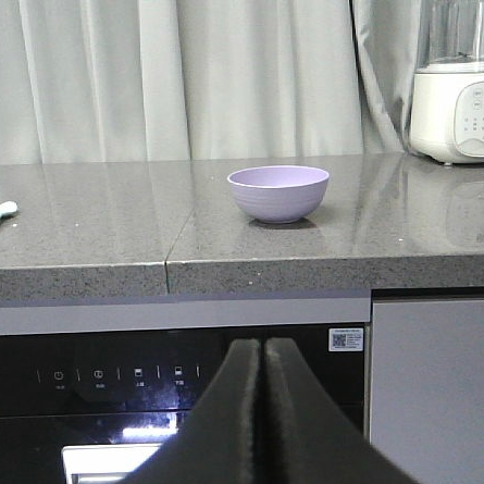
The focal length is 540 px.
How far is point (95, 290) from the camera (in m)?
0.595
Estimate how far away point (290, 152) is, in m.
1.197
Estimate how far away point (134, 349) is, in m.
0.640
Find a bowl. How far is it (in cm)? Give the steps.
Position in the image: (275, 193)
Edges: (233, 194), (323, 194)
Size in pixels = 323 - 233 = 90 px
Real size ≈ 11.4 cm
Distance = focal length * real size / size in pixels = 540 * 11.4 / 90 = 68.4 cm
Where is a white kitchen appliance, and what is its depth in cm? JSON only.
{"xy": [475, 76], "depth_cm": 94.0}
